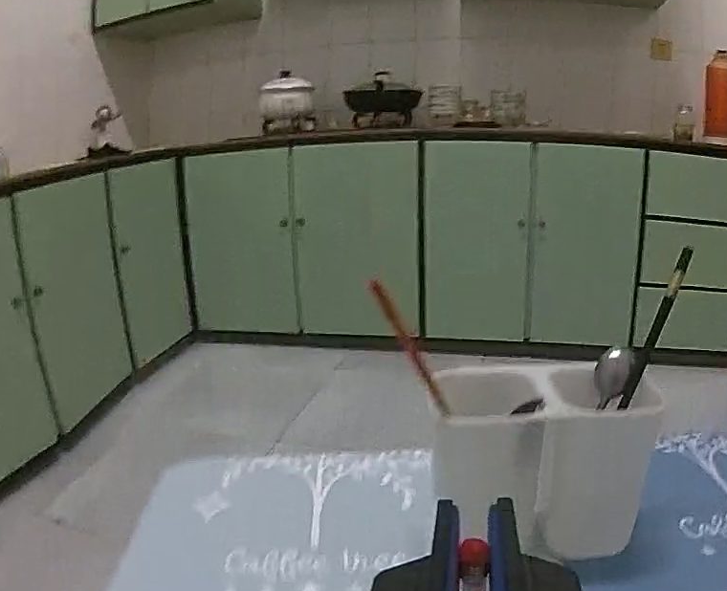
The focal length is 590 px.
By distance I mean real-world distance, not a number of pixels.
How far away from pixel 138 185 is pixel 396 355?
3.660ft

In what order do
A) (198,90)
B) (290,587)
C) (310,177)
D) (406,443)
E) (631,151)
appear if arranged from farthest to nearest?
(198,90) → (310,177) → (631,151) → (406,443) → (290,587)

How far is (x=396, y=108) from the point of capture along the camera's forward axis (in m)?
2.133

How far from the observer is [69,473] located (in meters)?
1.431

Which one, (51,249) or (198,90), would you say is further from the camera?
(198,90)

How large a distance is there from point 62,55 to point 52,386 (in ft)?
4.766

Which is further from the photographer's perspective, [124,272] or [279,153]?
[279,153]

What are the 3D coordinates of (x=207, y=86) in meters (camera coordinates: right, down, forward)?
(-0.773, -1.000, 2.628)

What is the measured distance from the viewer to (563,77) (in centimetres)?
218.4

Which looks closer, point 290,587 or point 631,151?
point 290,587

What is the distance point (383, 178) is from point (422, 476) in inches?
62.57

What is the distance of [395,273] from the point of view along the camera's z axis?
2.052m

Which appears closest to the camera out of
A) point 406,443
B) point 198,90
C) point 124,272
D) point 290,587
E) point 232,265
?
point 290,587

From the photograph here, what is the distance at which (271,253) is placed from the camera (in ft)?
7.109

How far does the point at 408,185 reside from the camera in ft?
6.398

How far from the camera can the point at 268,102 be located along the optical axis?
2.204 m

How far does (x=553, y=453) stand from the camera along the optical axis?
338 millimetres

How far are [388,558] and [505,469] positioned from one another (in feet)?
0.381

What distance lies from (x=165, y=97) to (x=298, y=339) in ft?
4.777

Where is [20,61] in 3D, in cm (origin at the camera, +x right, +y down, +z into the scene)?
(-137.9, -93.6, 189.2)

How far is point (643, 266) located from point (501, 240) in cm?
48.5

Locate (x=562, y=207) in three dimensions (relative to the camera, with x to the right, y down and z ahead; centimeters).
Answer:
(63.7, -29.5, 181.7)

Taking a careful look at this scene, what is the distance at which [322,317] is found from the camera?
86.02 inches
